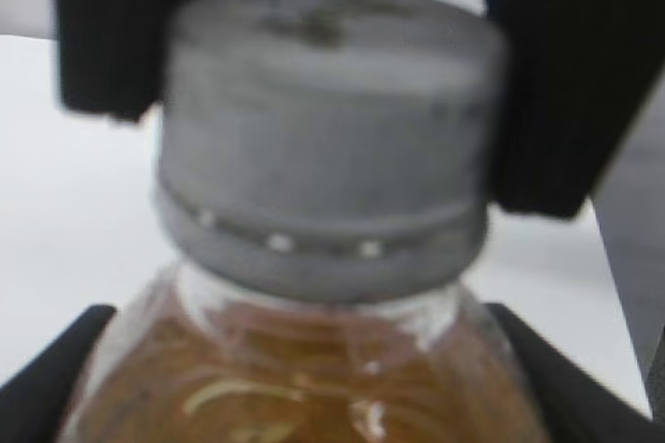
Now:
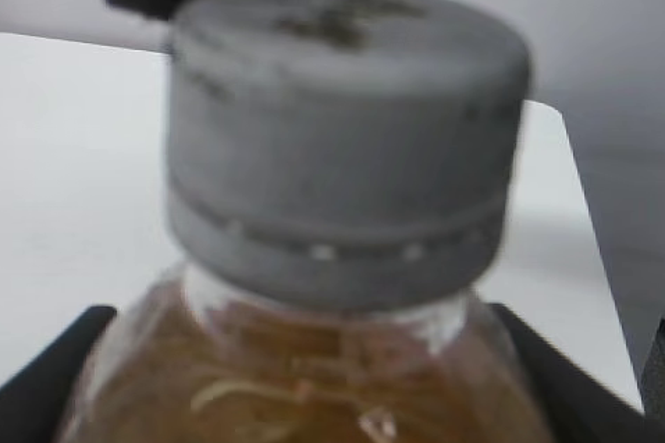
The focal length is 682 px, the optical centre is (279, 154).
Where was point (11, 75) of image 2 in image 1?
[14, 77]
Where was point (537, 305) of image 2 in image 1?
[542, 307]
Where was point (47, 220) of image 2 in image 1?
[50, 223]
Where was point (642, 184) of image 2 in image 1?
[647, 183]
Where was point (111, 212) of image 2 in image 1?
[114, 214]
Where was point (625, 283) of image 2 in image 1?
[631, 282]
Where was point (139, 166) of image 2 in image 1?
[142, 168]
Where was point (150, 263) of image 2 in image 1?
[153, 266]
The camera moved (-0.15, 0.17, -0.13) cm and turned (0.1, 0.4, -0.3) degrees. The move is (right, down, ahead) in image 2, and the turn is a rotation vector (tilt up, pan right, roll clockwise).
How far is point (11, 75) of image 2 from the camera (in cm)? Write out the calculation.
In image 1: (14, 77)
Lens distortion: small
Corrected for the turn = (14, 77) rotated by (-0.1, -0.4, 0.3) degrees = (9, 77)
Shift in x = 9 - 11 = -2 px, too small to triangulate
Depth ~ 60.6 cm
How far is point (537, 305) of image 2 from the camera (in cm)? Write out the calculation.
In image 1: (542, 307)
Lens distortion: small
Corrected for the turn = (542, 307) rotated by (-0.1, -0.4, 0.3) degrees = (536, 309)
Shift in y = 309 - 305 = 4 px, too small to triangulate
Depth ~ 35.4 cm
